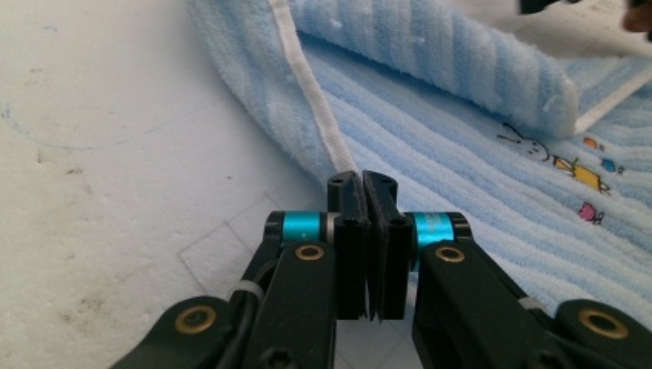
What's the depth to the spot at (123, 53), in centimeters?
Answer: 17.0cm, roughly.
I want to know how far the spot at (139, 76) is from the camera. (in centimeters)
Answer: The spot at (139, 76) sits about 16.2cm away.
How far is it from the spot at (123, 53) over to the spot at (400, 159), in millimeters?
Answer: About 150mm.
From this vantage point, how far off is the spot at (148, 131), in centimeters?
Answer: It's about 14.3cm away.
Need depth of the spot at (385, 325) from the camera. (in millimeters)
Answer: Roughly 112mm from the viewpoint.
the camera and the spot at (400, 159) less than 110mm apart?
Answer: No
